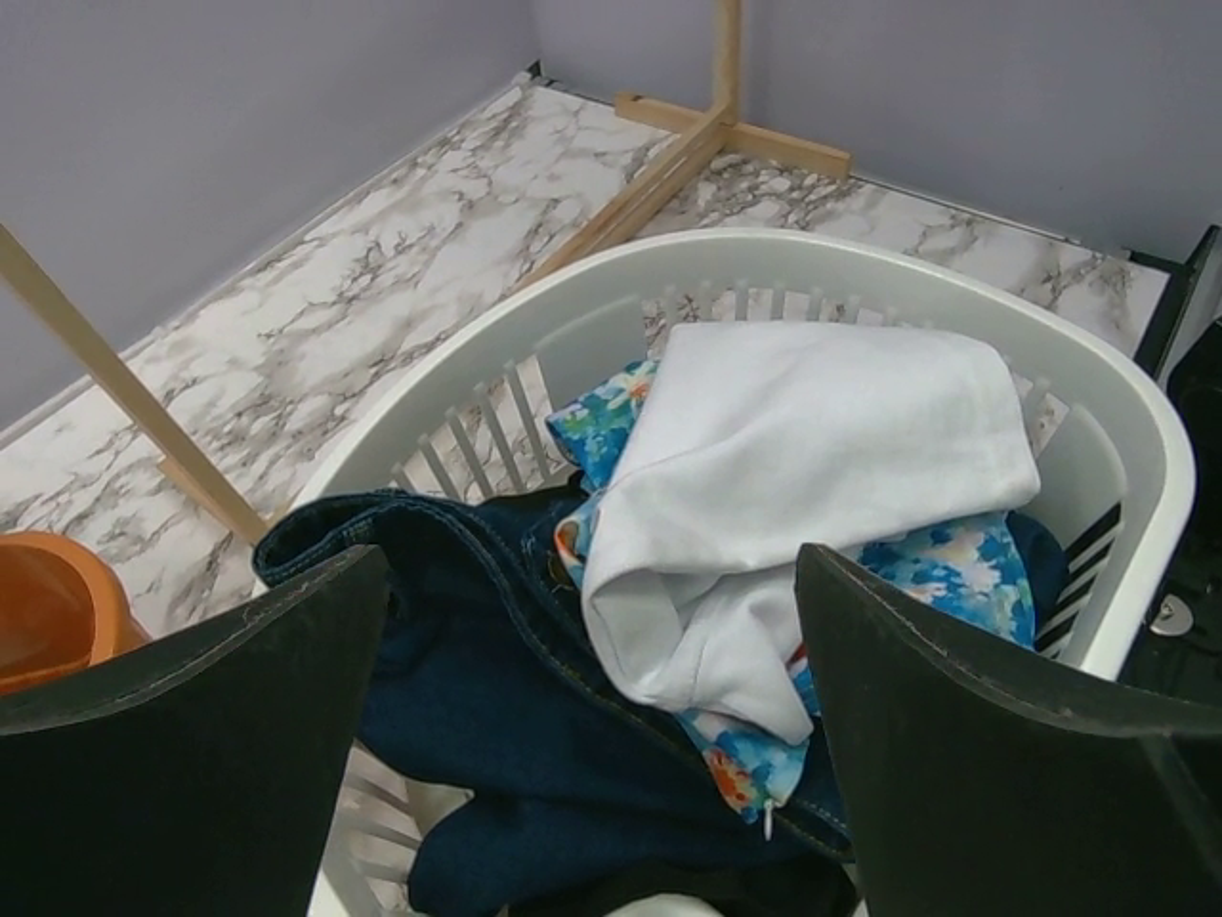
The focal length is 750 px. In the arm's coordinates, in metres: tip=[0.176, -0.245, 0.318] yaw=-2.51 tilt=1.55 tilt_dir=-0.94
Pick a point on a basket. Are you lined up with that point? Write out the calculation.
Basket: pixel (455, 428)
Going straight down, the gripper lands at: (643, 818)
Gap right in the image ≈ -0.097 m
Gap up in the image ≈ 0.196 m
Image right, in the arm's axes = (cos(yaw), sin(yaw)) = (cos(-2.51), sin(-2.51)) = (-0.807, -0.590)
Image up, in the arm's axes = (-sin(yaw), cos(yaw)) = (0.590, -0.807)
Move = gap right × image right + gap up × image up = -0.097 × (-0.807, -0.590) + 0.196 × (0.590, -0.807) = (0.194, -0.101) m
New position = tip + move = (0.176, -0.245) + (0.194, -0.101) = (0.370, -0.346) m
Length of the move = √(0.194² + (-0.101)²) = 0.219 m
Lined up (within 0.02 m)? 0.219 ≥ 0.02, so no
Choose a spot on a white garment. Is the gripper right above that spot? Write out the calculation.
White garment: pixel (783, 434)
Going straight down, the gripper lands at: (643, 818)
Gap right in the image ≈ 0.067 m
Gap up in the image ≈ 0.123 m
Image right, in the arm's axes = (cos(yaw), sin(yaw)) = (cos(-2.51), sin(-2.51)) = (-0.807, -0.590)
Image up, in the arm's axes = (-sin(yaw), cos(yaw)) = (0.590, -0.807)
Move = gap right × image right + gap up × image up = 0.067 × (-0.807, -0.590) + 0.123 × (0.590, -0.807) = (0.019, -0.139) m
New position = tip + move = (0.176, -0.245) + (0.019, -0.139) = (0.195, -0.384) m
Length of the move = √(0.019² + (-0.139)²) = 0.140 m
Lined up (within 0.02 m)? 0.140 ≥ 0.02, so no
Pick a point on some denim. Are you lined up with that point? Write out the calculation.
Denim: pixel (493, 702)
Going straight down, the gripper lands at: (643, 818)
Gap right in the image ≈ -0.062 m
Gap up in the image ≈ 0.044 m
Image right, in the arm's axes = (cos(yaw), sin(yaw)) = (cos(-2.51), sin(-2.51)) = (-0.807, -0.590)
Image up, in the arm's axes = (-sin(yaw), cos(yaw)) = (0.590, -0.807)
Move = gap right × image right + gap up × image up = -0.062 × (-0.807, -0.590) + 0.044 × (0.590, -0.807) = (0.076, 0.001) m
New position = tip + move = (0.176, -0.245) + (0.076, 0.001) = (0.252, -0.244) m
Length of the move = √(0.076² + 0.001²) = 0.076 m
Lined up (within 0.02 m)? 0.076 ≥ 0.02, so no
